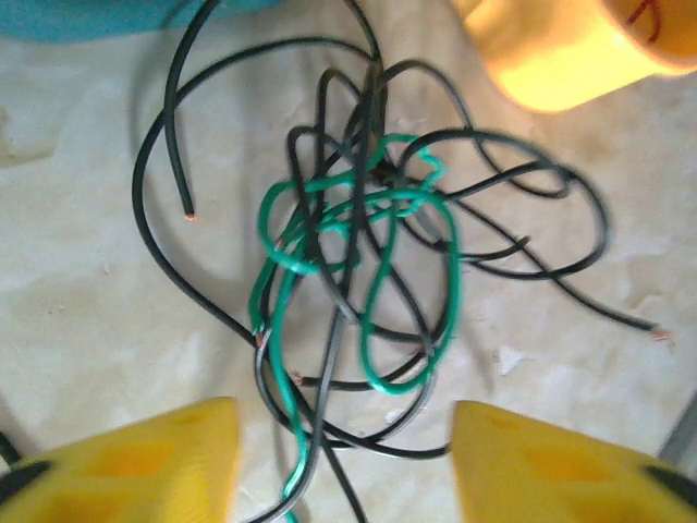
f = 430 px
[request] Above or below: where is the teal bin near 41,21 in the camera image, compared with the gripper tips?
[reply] Above.
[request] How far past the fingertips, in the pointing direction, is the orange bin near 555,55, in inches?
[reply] 4.8 in.
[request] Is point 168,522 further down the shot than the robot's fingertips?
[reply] Yes.
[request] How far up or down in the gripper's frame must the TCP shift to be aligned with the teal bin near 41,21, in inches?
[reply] 3.2 in up.
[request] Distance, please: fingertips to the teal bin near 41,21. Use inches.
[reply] 5.3 in.
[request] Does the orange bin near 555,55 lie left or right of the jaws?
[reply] Right.
